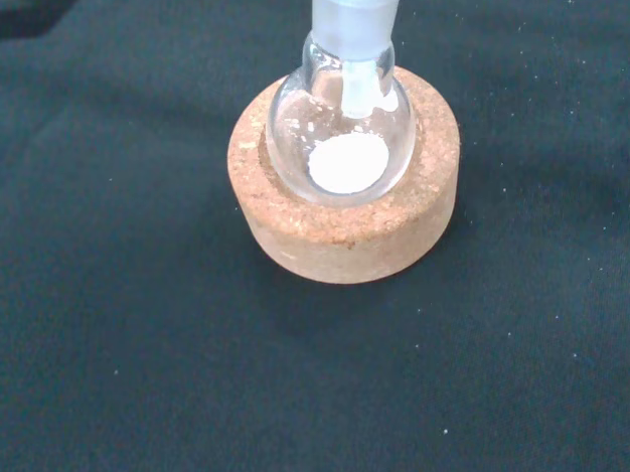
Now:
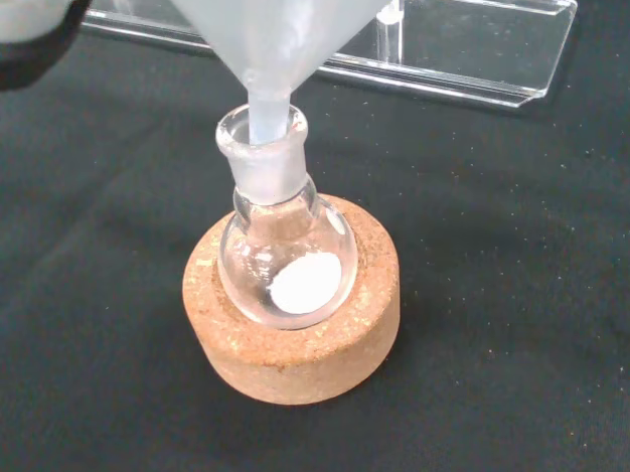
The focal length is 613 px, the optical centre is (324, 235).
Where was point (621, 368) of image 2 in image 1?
out of view
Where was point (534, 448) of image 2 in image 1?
[553, 276]
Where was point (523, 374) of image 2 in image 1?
[539, 209]
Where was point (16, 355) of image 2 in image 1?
[25, 231]
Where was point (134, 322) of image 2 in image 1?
[141, 191]
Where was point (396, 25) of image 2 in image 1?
out of view
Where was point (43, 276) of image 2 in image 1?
[39, 152]
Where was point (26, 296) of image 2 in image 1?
[25, 173]
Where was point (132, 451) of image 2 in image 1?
[158, 310]
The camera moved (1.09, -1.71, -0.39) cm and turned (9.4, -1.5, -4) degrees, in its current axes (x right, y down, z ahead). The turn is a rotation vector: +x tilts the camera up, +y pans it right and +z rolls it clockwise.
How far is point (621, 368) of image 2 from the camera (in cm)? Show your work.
In image 1: out of view, so can't triangulate
Depth by eye ≈ 21.8 cm
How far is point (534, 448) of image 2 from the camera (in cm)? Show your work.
In image 1: (553, 276)
Lens distortion: small
Corrected for the turn = (553, 276) rotated by (-9.4, 1.5, 4) degrees = (571, 397)
Parallax in y = 397 - 448 = -51 px
Pixels from centre = 397 - 235 = 162 px
Depth = (focal length * move down - pixels from centre * move ahead) / parallax = (613 * (-1.71) - 162 * (-0.39)) / (-51) = (-1048.23 - (-63.18)) / (-51) = -985.05 / (-51) = 19.3 cm
